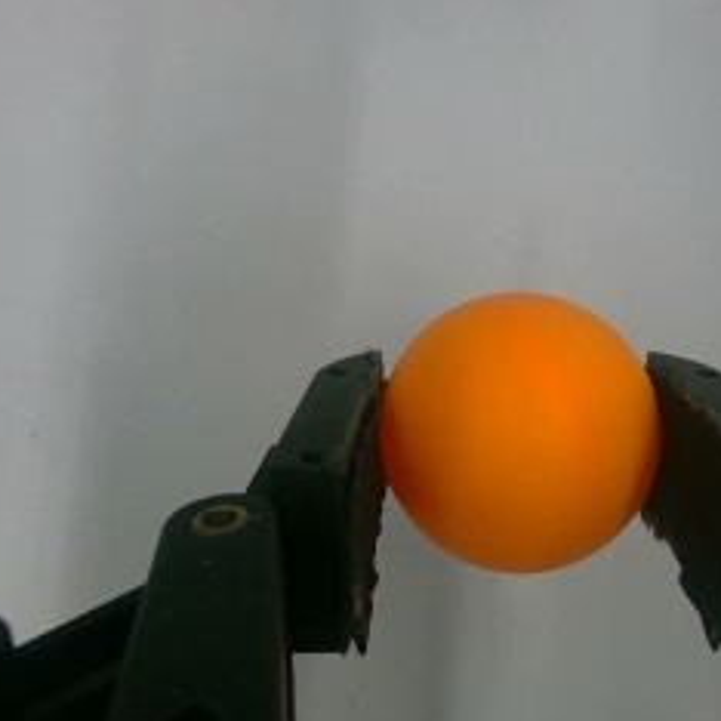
Query: Looking at the picture, what's the actual width of the orange ball located at (x=516, y=417)? Answer in mm. Digits only.
Result: 34
Query: Can you tell how far the orange ball located at (x=516, y=417) is from the camera? Answer in mm. Digits only.
Result: 75
